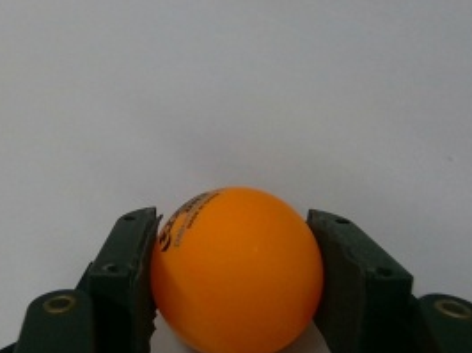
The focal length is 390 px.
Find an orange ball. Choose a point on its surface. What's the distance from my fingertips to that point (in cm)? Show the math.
Where the fingertips would meet: pixel (223, 231), depth ≈ 11.2 cm
Orange ball: pixel (236, 258), depth ≈ 6.9 cm
Ahead = object depth − fingertip depth = 6.9 − 11.2 = -4.3 cm
Right of the fingertips ≈ -0.1 cm
Down from the fingertips ≈ 0.2 cm
Straight-line distance = √(ahead² + right² + down²) = √((-4.3)² + (-0.1)² + 0.2²) = 4.3 cm
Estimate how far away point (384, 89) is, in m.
0.149
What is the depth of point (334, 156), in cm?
13.6
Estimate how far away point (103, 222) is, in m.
0.130
